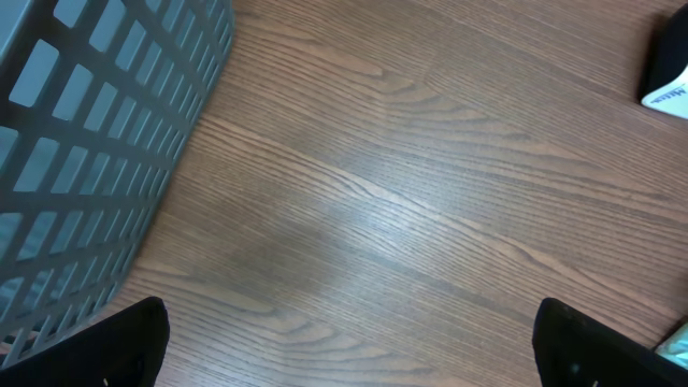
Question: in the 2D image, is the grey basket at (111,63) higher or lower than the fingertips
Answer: higher

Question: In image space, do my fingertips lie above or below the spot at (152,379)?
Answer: above

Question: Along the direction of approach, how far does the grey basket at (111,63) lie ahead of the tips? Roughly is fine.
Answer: roughly 5 inches

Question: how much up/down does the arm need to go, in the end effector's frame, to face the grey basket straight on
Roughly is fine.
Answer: up 2 inches

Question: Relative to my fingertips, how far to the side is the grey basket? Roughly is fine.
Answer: left 5 inches

